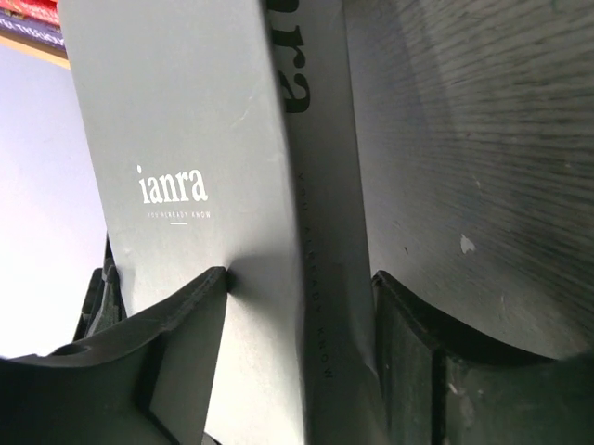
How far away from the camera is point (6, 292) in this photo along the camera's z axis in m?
0.781

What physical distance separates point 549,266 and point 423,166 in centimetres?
6.3

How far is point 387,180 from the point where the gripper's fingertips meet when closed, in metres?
0.075

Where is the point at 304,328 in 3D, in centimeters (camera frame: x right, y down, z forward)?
(0.2, 3.0, 11.5)

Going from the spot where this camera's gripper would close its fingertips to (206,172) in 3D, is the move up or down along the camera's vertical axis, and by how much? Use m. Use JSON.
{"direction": "up", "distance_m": 0.037}

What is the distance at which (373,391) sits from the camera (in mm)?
124

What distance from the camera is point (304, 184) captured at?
0.108m

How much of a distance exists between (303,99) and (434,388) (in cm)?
7.5

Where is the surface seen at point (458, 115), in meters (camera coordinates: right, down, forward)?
(0.042, -0.028, 0.104)

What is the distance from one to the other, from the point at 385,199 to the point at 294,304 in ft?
0.378

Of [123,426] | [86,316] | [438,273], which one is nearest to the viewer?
[123,426]

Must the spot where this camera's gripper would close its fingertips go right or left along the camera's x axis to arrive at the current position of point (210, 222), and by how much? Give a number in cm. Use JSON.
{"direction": "left", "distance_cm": 3.1}

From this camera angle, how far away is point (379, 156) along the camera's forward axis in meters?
0.195

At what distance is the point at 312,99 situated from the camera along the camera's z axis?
10.7 cm

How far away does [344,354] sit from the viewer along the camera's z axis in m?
0.120

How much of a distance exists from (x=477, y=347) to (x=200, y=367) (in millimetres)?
73

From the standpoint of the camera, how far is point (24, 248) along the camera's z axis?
2.510 feet

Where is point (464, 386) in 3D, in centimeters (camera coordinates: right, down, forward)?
(2.5, 2.5, 6.0)

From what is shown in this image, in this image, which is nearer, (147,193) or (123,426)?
(123,426)

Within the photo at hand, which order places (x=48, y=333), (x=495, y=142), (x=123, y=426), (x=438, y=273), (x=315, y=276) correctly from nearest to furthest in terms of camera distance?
(x=123, y=426) < (x=495, y=142) < (x=315, y=276) < (x=438, y=273) < (x=48, y=333)

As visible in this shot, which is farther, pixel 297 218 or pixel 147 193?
pixel 147 193

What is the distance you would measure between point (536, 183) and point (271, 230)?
0.220 ft

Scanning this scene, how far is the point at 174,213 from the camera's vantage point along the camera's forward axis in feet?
0.533

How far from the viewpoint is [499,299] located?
0.377 feet

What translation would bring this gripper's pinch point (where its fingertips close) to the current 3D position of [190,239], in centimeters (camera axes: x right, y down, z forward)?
(-4.1, -1.3, 0.8)

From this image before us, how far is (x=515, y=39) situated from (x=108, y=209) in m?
0.215

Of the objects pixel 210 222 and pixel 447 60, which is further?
pixel 210 222
